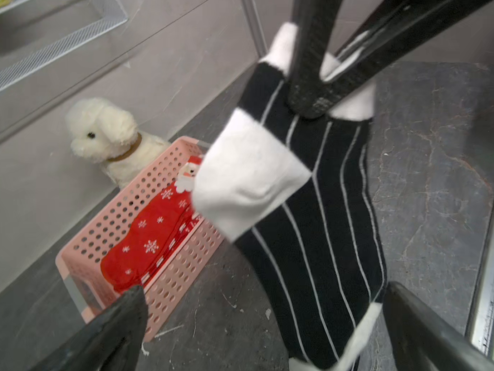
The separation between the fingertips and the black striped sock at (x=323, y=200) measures 4.9cm.
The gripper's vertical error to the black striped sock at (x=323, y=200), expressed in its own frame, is 2.1cm up.
